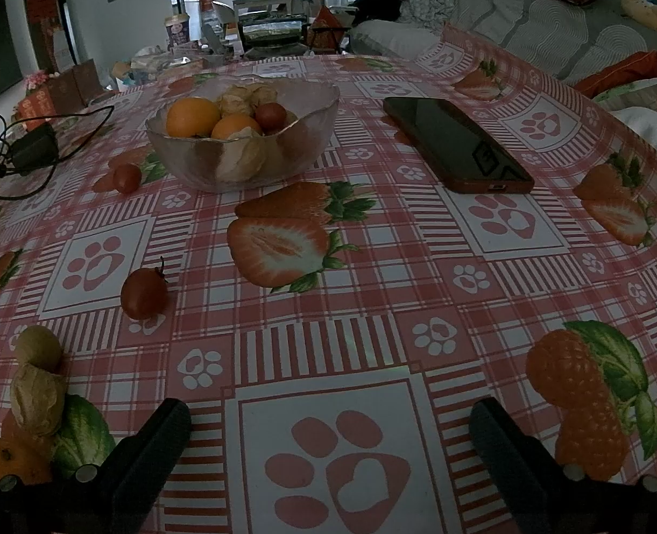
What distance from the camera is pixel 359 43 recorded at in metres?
1.891

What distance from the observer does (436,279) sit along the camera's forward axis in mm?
149

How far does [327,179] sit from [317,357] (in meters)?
0.122

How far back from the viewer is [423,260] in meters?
0.157

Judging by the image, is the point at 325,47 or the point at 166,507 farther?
the point at 325,47

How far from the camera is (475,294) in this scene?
0.143 m

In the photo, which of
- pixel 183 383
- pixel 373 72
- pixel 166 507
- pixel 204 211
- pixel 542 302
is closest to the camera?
pixel 166 507

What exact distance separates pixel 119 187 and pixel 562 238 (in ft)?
0.988

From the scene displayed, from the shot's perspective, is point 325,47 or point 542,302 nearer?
point 542,302

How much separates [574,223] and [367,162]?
15.3 cm

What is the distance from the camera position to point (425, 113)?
0.269 meters

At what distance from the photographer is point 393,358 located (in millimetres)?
122

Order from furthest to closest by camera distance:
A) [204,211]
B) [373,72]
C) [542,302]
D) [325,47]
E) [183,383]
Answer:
[325,47] → [373,72] → [204,211] → [542,302] → [183,383]

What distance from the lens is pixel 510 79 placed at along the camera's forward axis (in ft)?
1.003

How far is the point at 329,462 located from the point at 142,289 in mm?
102

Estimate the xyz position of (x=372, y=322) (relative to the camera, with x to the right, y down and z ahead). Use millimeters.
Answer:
(18, 22, 133)

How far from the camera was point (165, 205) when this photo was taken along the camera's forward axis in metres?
0.194

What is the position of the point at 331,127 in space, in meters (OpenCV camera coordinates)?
(0.002, -0.087, 0.194)

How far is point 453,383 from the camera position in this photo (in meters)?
0.114

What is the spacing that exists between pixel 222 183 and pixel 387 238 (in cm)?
9.9

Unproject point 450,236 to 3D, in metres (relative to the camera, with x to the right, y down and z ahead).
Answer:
(0.065, -0.018, 0.170)

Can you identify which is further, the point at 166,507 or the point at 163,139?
the point at 163,139

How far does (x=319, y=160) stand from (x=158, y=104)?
0.954 feet
